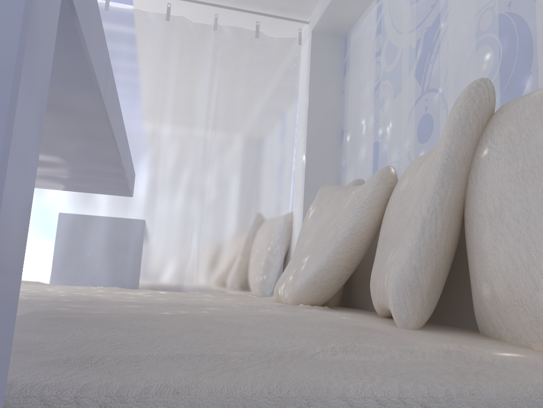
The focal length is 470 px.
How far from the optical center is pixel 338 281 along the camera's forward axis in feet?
4.57

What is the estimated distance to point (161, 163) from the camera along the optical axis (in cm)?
244

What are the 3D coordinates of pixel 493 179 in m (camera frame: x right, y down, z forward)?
(0.40, -0.04, 0.85)

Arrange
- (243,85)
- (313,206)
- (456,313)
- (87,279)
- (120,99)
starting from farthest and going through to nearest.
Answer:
(243,85)
(120,99)
(87,279)
(313,206)
(456,313)

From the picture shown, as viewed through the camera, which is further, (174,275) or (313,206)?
(174,275)

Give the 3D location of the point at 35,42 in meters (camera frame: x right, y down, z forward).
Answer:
(-0.14, -0.10, 0.28)

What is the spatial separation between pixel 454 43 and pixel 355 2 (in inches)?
35.6

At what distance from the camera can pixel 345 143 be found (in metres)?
2.54

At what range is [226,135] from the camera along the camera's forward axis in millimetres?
2517

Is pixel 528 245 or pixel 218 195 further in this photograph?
pixel 218 195

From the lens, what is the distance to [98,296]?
4.78ft

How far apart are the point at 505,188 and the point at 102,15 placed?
7.51 feet

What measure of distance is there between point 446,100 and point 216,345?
138cm

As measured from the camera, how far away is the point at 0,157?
0.25 m

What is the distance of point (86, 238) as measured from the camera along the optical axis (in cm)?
229

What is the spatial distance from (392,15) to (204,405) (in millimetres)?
2120

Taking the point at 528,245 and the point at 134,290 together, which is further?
the point at 134,290

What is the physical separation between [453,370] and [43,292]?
1268 mm

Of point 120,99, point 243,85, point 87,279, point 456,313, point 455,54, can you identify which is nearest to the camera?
point 456,313

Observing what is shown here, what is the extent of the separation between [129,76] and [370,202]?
5.29 feet

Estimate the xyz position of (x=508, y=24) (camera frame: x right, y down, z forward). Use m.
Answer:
(0.69, -0.52, 1.36)

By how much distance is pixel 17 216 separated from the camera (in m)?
0.28

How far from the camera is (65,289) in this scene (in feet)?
5.67
